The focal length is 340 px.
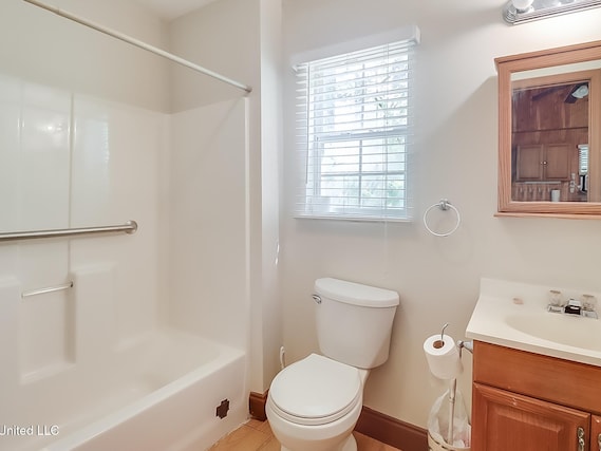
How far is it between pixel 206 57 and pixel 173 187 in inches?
33.2

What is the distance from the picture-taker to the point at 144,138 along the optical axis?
2.16m

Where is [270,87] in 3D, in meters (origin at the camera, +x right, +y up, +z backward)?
(-0.17, 0.79, -1.93)

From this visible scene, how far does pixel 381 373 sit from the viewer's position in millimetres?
1756

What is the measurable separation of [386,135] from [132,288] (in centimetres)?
175

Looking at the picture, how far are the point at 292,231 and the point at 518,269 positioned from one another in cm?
115

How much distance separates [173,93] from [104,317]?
1.47 meters

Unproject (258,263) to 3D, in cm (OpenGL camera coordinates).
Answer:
(-24, -21, -192)

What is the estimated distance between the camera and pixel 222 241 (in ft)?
6.64

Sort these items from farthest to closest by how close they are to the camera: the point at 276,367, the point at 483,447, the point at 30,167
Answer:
1. the point at 276,367
2. the point at 30,167
3. the point at 483,447

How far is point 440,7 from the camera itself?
1.55 metres

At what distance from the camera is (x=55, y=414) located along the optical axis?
5.61 feet

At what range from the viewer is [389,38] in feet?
5.37

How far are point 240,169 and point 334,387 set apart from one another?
4.00ft

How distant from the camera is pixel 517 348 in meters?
1.02

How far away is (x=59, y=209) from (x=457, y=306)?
6.68 feet

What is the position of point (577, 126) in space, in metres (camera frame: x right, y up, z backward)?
(1.03, 0.37, -1.26)

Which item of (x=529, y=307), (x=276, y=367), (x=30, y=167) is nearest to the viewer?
(x=529, y=307)

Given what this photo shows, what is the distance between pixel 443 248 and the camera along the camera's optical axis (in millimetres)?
1571

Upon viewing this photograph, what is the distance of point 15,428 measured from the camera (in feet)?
5.12

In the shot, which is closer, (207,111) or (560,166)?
(560,166)

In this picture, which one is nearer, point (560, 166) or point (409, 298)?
point (560, 166)

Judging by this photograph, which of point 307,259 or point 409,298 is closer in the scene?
point 409,298
